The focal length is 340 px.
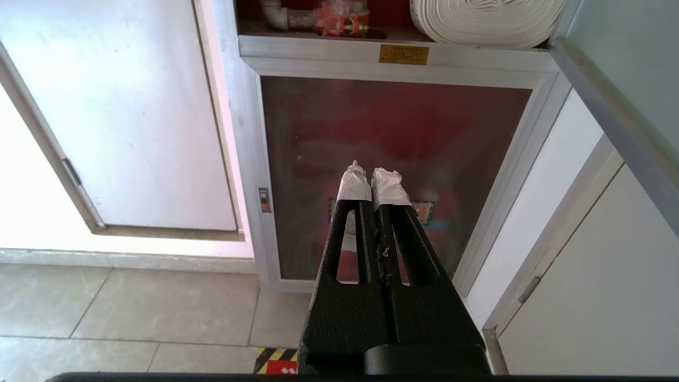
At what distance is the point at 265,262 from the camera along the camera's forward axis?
1.045 metres

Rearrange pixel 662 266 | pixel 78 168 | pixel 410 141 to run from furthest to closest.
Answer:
pixel 78 168, pixel 410 141, pixel 662 266

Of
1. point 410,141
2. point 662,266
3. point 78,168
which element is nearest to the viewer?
point 662,266

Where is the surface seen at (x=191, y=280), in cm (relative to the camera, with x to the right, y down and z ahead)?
(-59.9, 35.4, 134.2)

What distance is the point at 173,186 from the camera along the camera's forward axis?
1149 millimetres

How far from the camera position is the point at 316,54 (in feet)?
2.128

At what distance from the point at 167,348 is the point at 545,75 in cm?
132.8

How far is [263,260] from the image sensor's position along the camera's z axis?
1037 mm

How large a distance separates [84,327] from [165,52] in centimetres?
99.1

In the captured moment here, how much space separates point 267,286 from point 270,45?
2.532 ft

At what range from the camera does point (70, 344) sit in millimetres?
1127

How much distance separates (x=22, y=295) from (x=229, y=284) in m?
0.746

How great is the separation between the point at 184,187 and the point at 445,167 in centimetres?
84.8

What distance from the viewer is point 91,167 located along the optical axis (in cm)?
110.0

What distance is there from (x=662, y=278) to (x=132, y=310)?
4.819 feet

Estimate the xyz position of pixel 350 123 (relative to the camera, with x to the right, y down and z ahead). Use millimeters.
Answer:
(17, -146, 742)

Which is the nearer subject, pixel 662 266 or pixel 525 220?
pixel 662 266

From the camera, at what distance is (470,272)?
1.063 meters

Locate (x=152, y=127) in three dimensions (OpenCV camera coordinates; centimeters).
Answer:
(-56.3, -18.9, 100.4)

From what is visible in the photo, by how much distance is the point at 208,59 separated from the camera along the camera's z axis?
87.6 centimetres

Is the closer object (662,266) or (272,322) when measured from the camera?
(662,266)

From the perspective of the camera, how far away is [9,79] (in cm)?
90.6
